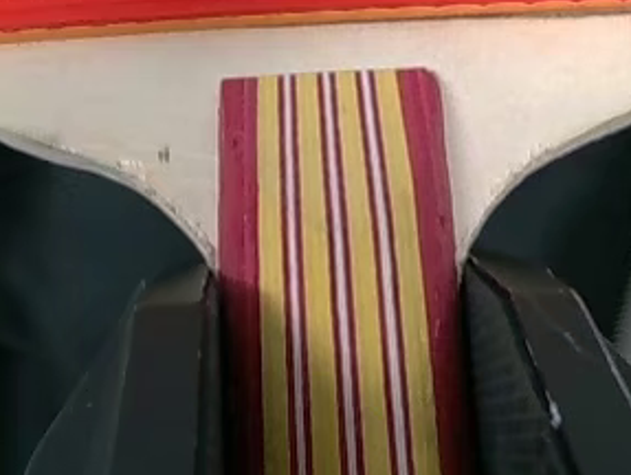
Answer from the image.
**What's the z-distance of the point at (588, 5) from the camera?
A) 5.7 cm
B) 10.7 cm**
B

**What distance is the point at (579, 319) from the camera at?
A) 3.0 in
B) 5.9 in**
A

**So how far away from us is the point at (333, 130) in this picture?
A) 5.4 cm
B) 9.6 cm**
B

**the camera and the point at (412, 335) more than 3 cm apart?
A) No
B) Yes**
B

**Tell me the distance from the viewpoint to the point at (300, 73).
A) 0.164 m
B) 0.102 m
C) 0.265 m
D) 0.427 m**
B

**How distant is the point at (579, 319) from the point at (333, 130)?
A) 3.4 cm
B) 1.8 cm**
A

